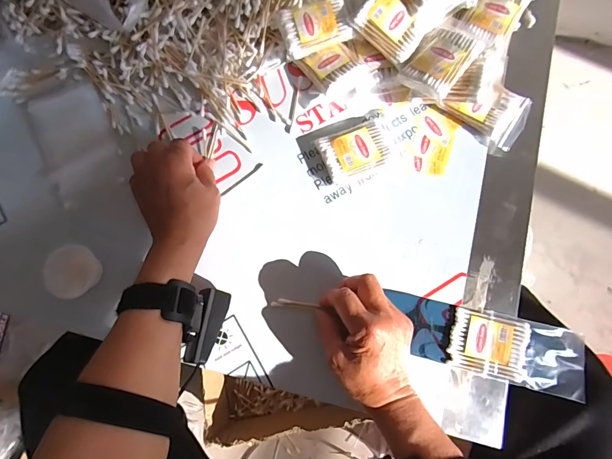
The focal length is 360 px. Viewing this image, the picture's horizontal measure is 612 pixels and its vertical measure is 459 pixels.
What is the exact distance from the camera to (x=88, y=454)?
0.222m

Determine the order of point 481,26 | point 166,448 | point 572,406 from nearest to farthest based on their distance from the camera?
1. point 166,448
2. point 572,406
3. point 481,26

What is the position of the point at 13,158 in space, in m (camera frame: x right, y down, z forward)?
(-0.353, -0.086, 0.434)

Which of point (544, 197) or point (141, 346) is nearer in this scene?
point (141, 346)

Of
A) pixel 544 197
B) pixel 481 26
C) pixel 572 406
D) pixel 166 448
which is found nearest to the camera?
pixel 166 448

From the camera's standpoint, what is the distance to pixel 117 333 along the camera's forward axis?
0.922 ft

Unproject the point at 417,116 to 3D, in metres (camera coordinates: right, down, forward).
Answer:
(0.129, -0.131, 0.418)

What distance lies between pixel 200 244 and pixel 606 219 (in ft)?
3.176

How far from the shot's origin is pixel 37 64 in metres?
0.440

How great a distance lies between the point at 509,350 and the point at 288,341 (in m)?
0.223

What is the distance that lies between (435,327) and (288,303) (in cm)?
15.5

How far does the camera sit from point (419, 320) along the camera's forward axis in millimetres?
378

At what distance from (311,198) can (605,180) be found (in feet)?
2.944

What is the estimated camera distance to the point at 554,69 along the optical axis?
36.98 inches

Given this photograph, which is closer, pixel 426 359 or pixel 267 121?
pixel 426 359

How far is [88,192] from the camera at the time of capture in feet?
1.320

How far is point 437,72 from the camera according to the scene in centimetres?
37.6

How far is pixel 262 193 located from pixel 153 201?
4.59 inches

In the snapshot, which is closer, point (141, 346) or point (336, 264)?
point (141, 346)

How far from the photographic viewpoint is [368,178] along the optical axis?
40.4 centimetres

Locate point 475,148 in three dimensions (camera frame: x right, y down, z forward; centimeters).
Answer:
(19.3, -9.2, 40.9)

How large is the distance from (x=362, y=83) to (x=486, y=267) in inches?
9.75

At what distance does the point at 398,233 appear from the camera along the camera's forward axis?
39.5 centimetres
